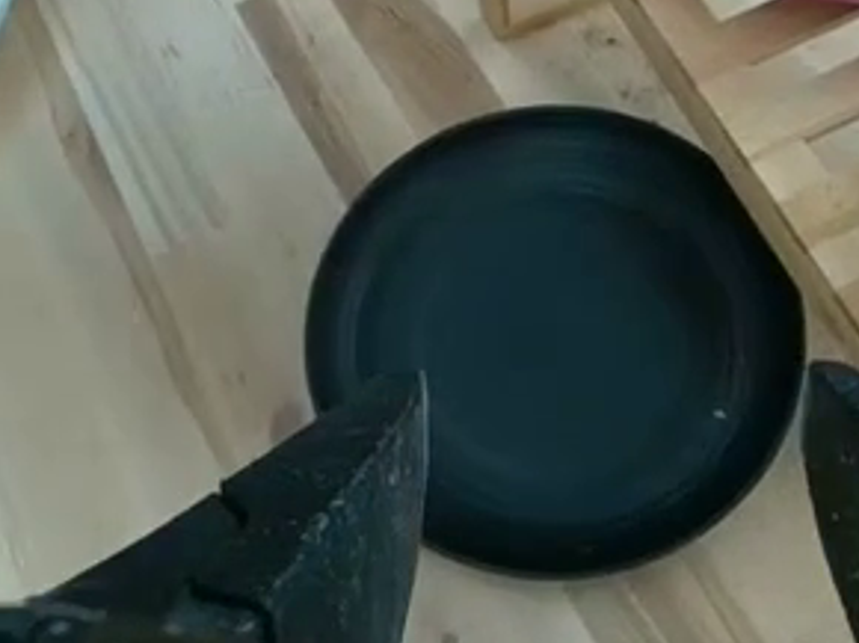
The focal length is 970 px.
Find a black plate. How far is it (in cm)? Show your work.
Pixel: (555, 333)
Opposite edges: (407, 155), (712, 525)
Apparent size = √((712 − 407)² + (525 − 155)²) = 480 px
Real size ≈ 19.8 cm
Depth = focal length × real size ÷ apparent size = 970 × 19.8 ÷ 480 = 40.0 cm
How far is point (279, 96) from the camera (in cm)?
47.0
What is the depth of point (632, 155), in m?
0.425
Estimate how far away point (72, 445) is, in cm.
39.6
